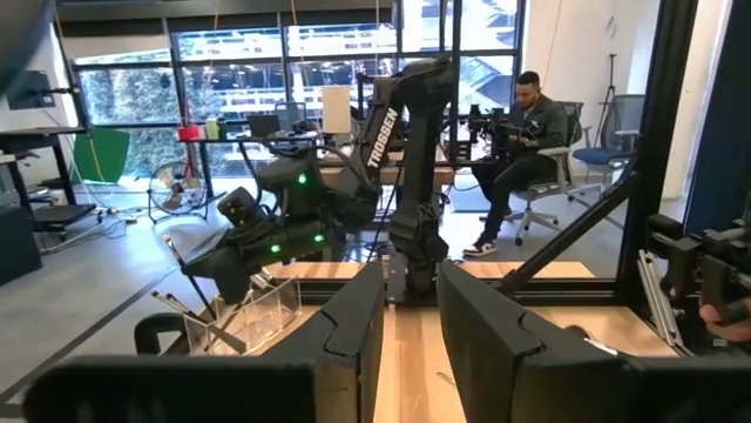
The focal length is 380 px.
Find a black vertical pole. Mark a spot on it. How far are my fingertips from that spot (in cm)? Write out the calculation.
Where the fingertips would meet: pixel (413, 281), depth ≈ 11.0 cm
Black vertical pole: pixel (676, 56), depth ≈ 53.9 cm
Forward = object depth - fingertip depth = 53.9 - 11.0 = 42.9 cm
Right of the fingertips ≈ 41.8 cm
Down from the fingertips ≈ -24.6 cm
Total distance = sqrt(forward^2 + right^2 + down^2) = sqrt(42.9^2 + 41.8^2 + (-24.6)^2) = 64.8 cm
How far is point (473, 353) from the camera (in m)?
0.077
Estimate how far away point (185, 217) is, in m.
3.920
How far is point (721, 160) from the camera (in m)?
2.269
